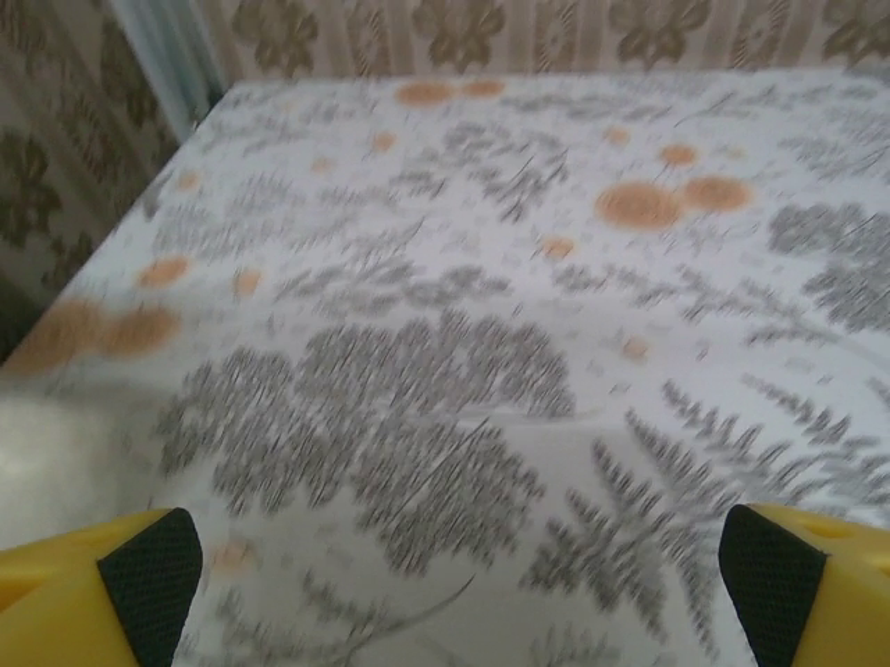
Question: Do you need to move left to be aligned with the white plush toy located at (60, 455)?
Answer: yes

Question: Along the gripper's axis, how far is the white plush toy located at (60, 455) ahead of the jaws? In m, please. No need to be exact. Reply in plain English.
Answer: Around 0.04 metres to go.

